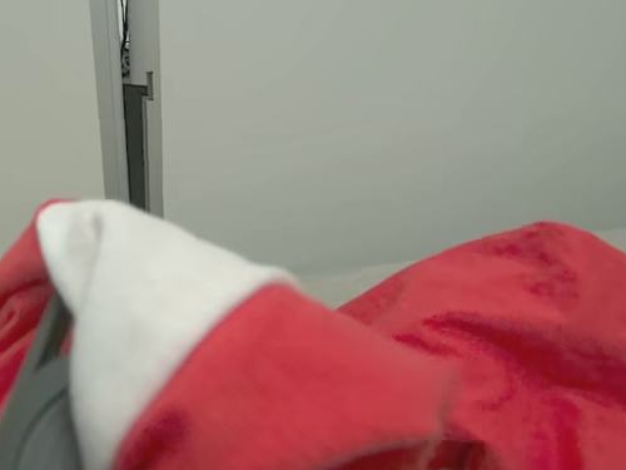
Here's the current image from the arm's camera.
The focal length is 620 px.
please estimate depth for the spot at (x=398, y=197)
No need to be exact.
Approx. 37 inches
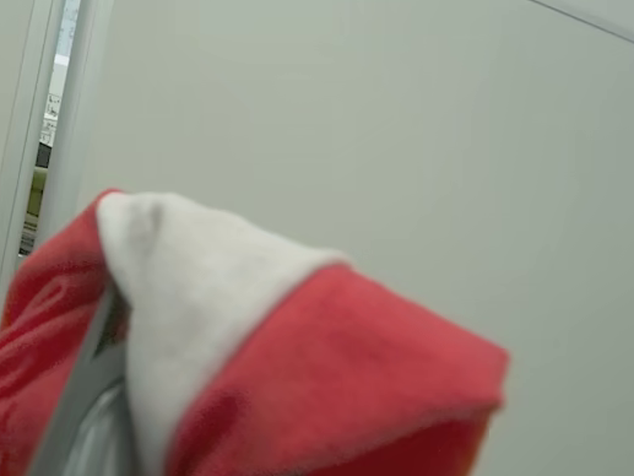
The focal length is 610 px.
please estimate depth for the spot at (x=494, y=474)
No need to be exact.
Approx. 35 inches
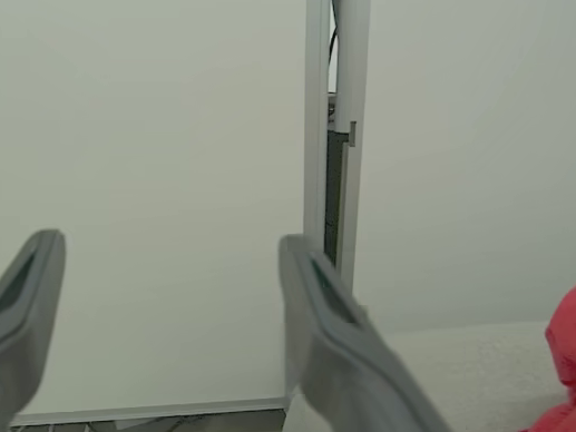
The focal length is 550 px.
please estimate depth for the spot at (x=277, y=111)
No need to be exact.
Approx. 29 inches
